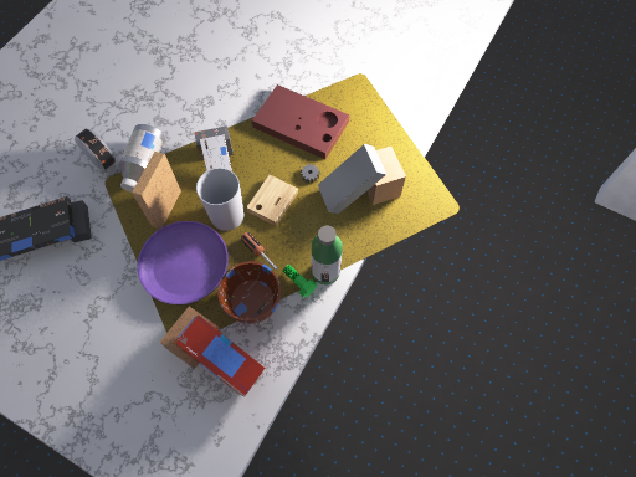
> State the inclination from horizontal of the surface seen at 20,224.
About 8°.
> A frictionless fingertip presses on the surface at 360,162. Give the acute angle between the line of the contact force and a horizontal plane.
About 43°.
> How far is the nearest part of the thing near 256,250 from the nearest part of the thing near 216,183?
About 2.6cm.
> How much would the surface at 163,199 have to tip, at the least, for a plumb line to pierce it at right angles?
About 90°.
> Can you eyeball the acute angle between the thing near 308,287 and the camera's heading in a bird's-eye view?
About 45°.
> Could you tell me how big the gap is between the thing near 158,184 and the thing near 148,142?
About 4.1cm.
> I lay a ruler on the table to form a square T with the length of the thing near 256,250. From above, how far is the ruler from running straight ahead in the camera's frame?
About 48°.
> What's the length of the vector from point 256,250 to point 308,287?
About 12.7cm.
